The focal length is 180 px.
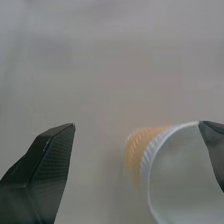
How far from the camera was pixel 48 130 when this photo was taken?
8.5 cm

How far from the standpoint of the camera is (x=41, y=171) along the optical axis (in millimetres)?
64

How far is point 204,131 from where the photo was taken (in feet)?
0.304

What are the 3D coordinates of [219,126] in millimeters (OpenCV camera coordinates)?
(51, 7, 84)

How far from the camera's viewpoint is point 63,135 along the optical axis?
8.6 centimetres

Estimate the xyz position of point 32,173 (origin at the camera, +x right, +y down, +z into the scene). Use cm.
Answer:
(-2.6, 2.0, 6.0)

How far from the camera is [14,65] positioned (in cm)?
16.3

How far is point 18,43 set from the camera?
164 mm

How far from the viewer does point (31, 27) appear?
0.166 metres

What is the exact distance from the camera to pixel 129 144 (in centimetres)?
16.7

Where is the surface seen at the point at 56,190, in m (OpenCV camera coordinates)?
(-0.022, 0.032, 0.075)

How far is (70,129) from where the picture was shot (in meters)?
0.097
